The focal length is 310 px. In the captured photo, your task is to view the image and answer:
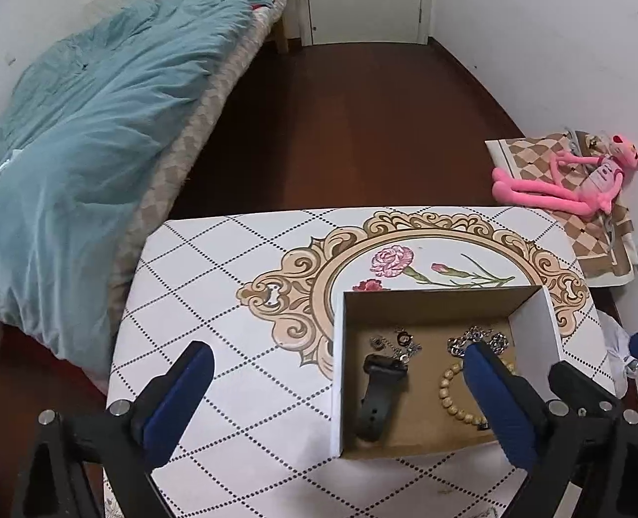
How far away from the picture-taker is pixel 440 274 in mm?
300

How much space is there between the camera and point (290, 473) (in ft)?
0.695

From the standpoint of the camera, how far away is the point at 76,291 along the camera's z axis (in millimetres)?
247

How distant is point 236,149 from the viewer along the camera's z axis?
1.165m

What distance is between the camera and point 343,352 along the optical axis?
201 mm

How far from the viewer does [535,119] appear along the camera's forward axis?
0.886 m

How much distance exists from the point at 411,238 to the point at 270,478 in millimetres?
283

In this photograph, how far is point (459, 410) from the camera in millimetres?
222

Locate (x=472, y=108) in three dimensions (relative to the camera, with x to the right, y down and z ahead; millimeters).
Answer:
(760, -754, 1245)

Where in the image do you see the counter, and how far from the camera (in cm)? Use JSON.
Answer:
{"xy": [216, 275], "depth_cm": 32.4}

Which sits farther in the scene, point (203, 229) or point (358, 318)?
point (203, 229)

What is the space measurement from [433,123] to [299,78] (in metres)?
0.817

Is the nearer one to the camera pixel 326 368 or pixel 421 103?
pixel 326 368

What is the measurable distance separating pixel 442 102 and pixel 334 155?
0.711 meters

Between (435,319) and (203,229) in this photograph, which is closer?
(435,319)

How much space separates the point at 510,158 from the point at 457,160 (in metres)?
0.343

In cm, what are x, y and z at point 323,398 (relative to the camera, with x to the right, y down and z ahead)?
(0.3, 12.2, 24.7)

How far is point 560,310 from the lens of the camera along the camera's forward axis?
0.259 metres
